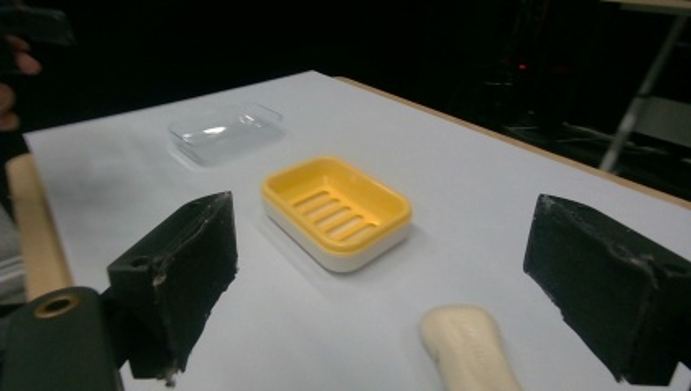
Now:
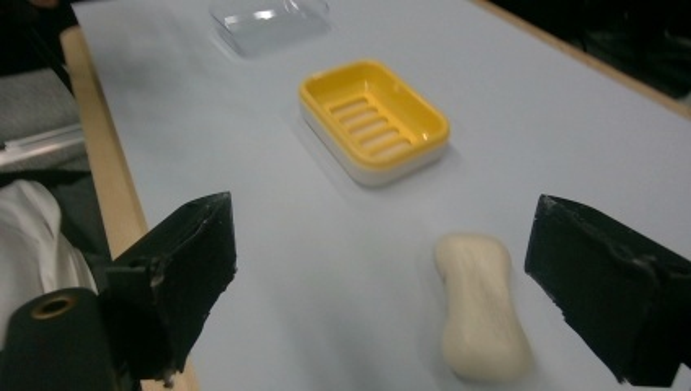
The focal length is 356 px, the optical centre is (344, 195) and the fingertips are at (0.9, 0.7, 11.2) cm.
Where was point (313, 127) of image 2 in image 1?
[278, 222]
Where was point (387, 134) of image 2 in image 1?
[351, 221]
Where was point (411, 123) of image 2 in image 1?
[373, 208]
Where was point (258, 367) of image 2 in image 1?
out of view
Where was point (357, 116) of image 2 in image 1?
[321, 207]
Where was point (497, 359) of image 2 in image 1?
out of view
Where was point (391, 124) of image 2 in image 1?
[355, 212]
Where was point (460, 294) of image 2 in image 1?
[457, 369]
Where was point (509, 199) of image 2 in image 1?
[482, 268]
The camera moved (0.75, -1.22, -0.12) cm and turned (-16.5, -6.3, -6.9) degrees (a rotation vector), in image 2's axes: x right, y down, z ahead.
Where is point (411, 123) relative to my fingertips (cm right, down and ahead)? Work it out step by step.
Match in image 1: (373, 208)
Lens distortion: small, but the parallax is too slight for a reliable depth
Depth by eye ≈ 32.8 cm
Right of the camera = (x - centre x) · depth / focal length = (411 - 344) · 32.8 / 356 = 6.2 cm
Down from the camera = (y - centre y) · depth / focal length = (123 - 195) · 32.8 / 356 = -6.6 cm
Offset = (right, down, depth) - fingertips = (6.2, -6.6, 32.8) - (0.9, 0.7, 11.2) = (5.3, -7.3, 21.6) cm
Is that point where the fingertips would close? no
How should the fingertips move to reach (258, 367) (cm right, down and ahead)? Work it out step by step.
Match in image 1: out of view, so can't triangulate
Depth by eye ≈ 21.3 cm
Right of the camera = (x - centre x) · depth / focal length = (258 - 344) · 21.3 / 356 = -5.1 cm
Down from the camera = (y - centre y) · depth / focal length = (367 - 195) · 21.3 / 356 = 10.3 cm
Offset = (right, down, depth) - fingertips = (-5.1, 10.3, 21.3) - (0.9, 0.7, 11.2) = (-6.0, 9.6, 10.1) cm
Is that point where the fingertips would close? no
